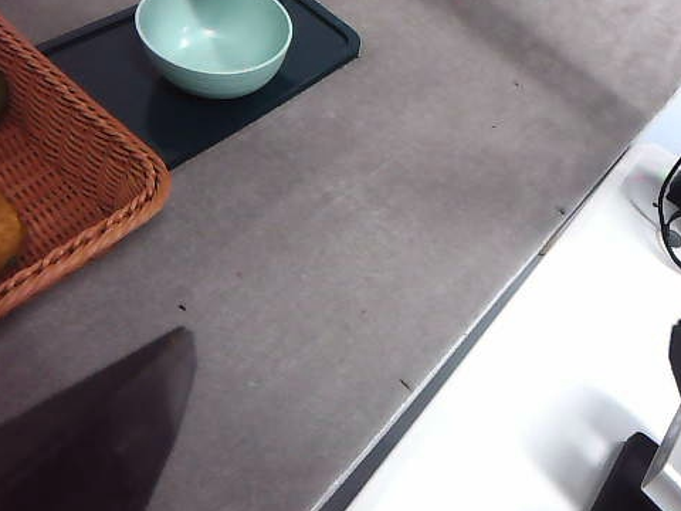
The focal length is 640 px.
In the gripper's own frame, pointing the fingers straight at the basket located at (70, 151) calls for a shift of 25.8 cm left and 6.5 cm down.
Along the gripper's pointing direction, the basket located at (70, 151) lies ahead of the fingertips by 33.1 cm.
